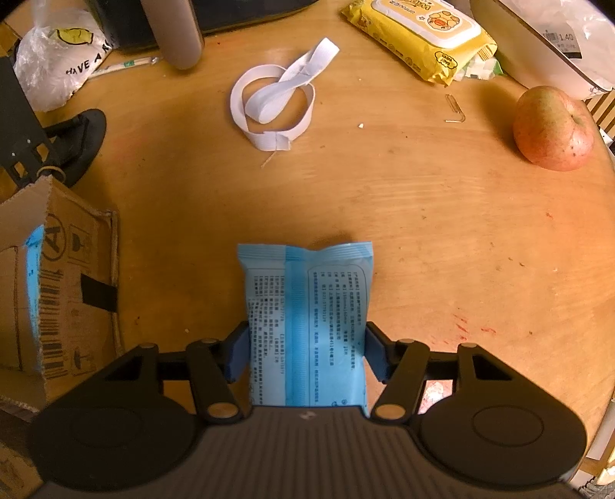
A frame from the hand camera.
Let me know the depth of the paper clip at column 455, row 107. 197 mm.
How far away does the point at column 509, row 311 sit from the point where this was shot? 171 mm.
What's the range from the camera to the light blue packet at column 307, row 307? 134 mm.
closer one? the point at column 359, row 33 / the point at column 212, row 484 The point at column 212, row 484.
Is the point at column 184, row 137 set back farther from the camera than the point at column 206, row 421? (yes/no) Yes.
For this image, determine the depth of the point at column 418, row 323. 171 mm.
How far is the paper clip at column 455, row 107 away from the light blue packet at column 307, row 307? 210 mm.
